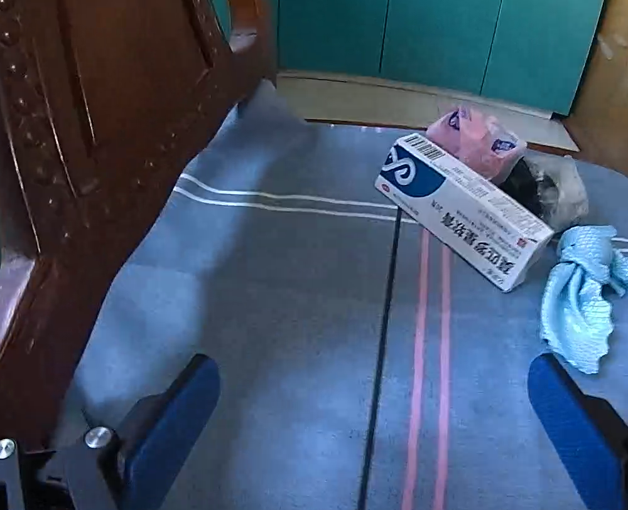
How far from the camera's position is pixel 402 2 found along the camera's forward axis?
3.868 ft

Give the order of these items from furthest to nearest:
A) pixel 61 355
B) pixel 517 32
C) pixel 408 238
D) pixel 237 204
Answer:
pixel 517 32
pixel 237 204
pixel 408 238
pixel 61 355

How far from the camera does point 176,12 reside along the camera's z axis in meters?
0.19

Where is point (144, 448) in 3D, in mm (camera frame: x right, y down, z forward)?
(-38, 41, 71)

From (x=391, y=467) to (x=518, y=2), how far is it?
1.54 metres

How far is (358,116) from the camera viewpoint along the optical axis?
4.181 ft

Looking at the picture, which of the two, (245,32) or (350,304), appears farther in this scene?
(245,32)

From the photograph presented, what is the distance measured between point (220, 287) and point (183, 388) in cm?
14.1

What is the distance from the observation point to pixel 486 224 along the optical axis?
0.22m

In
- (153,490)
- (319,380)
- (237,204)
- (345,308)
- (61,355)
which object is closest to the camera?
(153,490)

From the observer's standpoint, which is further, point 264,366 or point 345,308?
point 345,308

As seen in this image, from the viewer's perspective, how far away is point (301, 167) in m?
0.32

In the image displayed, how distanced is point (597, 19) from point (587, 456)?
1.68 meters

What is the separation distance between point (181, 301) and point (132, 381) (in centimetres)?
5.9

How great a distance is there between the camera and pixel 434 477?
0.15m

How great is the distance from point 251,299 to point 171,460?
0.482 ft

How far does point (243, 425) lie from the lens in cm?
17.2

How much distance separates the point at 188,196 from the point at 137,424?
0.24 meters

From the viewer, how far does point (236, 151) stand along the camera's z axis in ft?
1.05

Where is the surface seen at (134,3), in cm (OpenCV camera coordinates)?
(-9.8, -12.7, 15.3)

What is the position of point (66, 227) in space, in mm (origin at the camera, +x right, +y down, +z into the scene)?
(-100, -10, 131)

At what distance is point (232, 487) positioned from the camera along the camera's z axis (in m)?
0.15

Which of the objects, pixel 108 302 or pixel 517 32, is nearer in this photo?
pixel 108 302
